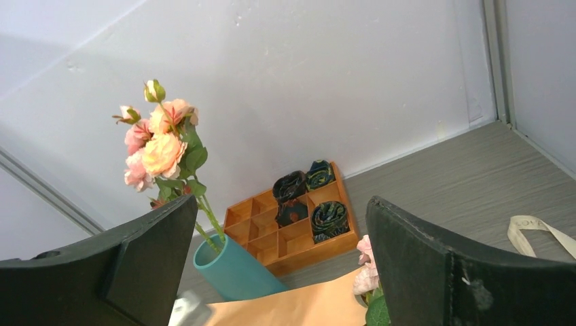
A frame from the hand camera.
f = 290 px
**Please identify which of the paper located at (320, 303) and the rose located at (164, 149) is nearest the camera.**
The rose.

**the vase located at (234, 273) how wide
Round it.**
3 inches.

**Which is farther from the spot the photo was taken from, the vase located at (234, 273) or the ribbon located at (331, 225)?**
The ribbon.

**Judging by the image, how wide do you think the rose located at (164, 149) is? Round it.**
2 inches.

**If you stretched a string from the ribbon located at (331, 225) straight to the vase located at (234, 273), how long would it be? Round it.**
9 inches.

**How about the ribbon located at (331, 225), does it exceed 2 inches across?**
Yes.

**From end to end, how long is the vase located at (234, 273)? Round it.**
5 inches.

